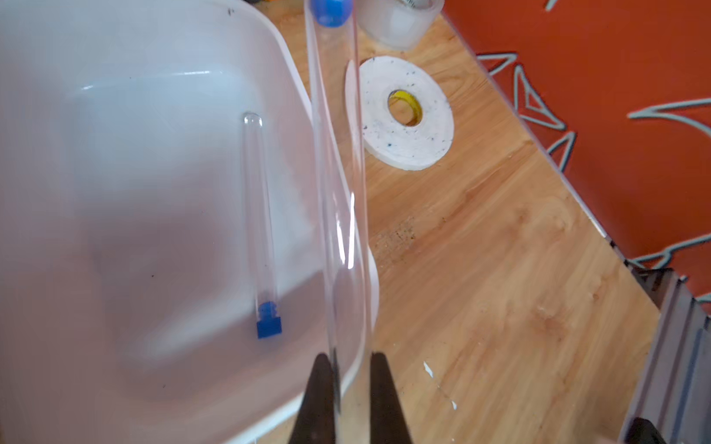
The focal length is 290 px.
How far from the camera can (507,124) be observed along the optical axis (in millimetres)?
366

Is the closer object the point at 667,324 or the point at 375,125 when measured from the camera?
the point at 375,125

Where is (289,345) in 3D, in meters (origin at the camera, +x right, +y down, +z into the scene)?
(-0.045, 0.079, 0.206)

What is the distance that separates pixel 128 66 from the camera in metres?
0.20

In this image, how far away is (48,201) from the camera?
0.596 ft

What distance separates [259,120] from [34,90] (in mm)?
131

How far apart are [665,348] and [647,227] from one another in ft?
0.49

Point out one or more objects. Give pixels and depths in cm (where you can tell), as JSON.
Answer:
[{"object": "clear tape roll", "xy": [404, 11]}, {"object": "clear test tube", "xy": [336, 155]}, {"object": "flat white tape roll", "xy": [427, 132], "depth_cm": 30.0}]

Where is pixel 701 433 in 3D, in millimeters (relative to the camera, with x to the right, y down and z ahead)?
(383, 220, 334)

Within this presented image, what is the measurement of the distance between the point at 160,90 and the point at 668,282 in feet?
2.06

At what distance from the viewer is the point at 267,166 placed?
234 mm

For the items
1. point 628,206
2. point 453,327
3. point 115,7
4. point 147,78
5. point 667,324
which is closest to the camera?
point 115,7

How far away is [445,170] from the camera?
0.31 meters

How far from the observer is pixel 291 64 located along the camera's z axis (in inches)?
7.60

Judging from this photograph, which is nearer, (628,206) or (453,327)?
(453,327)

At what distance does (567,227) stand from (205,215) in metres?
0.39

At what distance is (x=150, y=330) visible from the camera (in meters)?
0.18

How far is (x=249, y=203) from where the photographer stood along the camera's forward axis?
22.2 cm
